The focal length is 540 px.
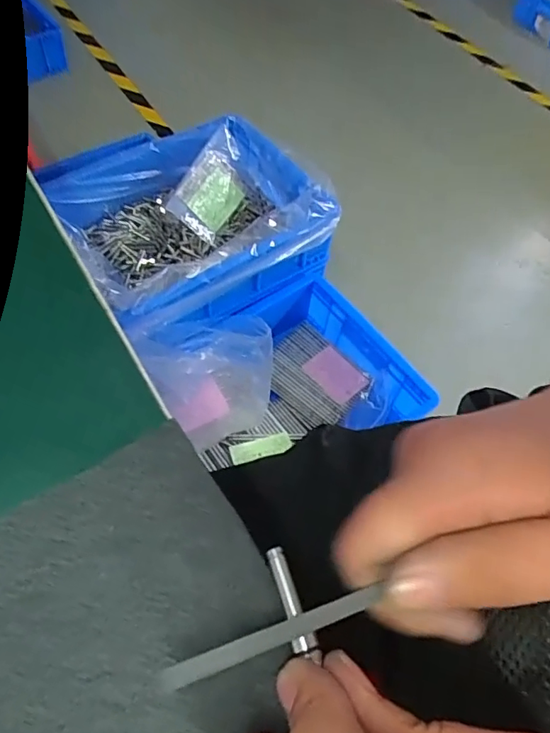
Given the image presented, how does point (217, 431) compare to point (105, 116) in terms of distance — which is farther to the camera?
point (105, 116)

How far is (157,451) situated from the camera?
0.548 ft

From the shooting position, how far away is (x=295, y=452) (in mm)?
415

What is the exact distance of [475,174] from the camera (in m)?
1.624

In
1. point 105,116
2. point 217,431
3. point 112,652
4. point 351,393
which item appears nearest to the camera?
point 112,652

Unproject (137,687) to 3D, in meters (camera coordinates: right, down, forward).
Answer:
(-0.035, 0.082, 0.137)

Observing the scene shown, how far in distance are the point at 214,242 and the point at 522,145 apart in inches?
44.37

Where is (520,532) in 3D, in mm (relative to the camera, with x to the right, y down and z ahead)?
(64, 44, 142)

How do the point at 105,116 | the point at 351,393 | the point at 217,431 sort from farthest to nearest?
the point at 105,116
the point at 351,393
the point at 217,431

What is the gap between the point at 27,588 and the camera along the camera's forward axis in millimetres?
146

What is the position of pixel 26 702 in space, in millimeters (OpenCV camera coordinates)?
(-61, 83, 133)

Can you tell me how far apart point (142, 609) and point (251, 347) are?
0.562m

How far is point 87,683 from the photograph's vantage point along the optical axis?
5.37 inches

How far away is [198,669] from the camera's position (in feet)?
0.419

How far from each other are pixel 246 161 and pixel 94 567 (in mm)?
865

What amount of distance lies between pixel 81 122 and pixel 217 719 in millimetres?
1310

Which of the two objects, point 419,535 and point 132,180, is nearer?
point 419,535

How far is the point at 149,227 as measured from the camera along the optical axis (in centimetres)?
87.9

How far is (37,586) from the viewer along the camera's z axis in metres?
0.146

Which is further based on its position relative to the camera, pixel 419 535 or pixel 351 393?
pixel 351 393

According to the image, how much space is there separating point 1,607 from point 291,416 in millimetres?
733

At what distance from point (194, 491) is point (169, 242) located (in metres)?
0.755

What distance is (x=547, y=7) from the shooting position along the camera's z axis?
170.2cm
